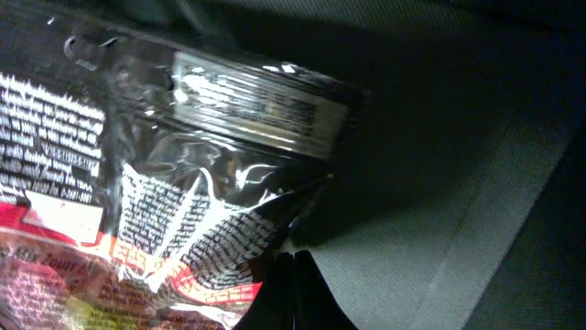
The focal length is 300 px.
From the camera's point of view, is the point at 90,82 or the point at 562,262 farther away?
The point at 562,262
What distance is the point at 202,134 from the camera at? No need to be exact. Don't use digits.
Seventy-eight millimetres
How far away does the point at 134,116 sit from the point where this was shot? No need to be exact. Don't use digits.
Seventy-nine millimetres
